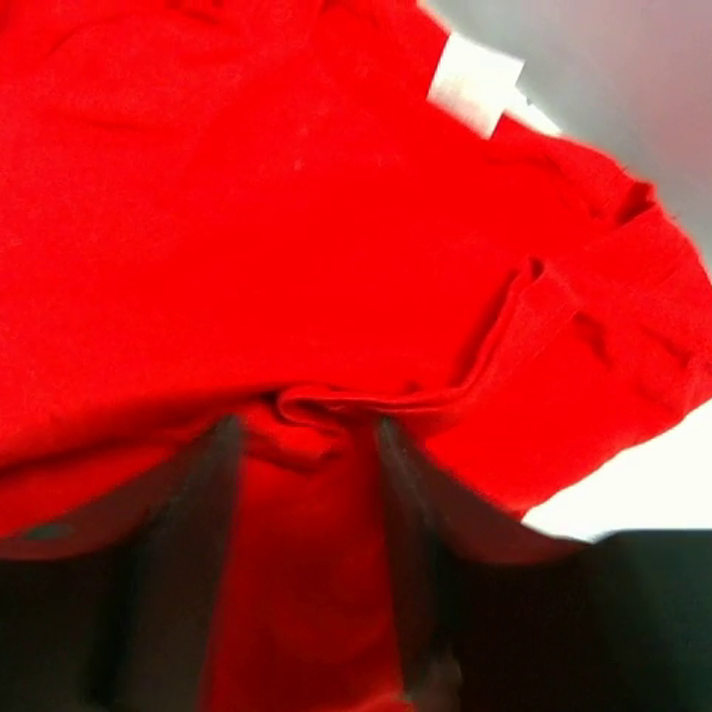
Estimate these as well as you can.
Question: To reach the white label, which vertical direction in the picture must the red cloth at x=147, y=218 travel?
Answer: up

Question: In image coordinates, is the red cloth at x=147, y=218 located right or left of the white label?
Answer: left

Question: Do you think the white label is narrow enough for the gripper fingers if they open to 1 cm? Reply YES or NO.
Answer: NO

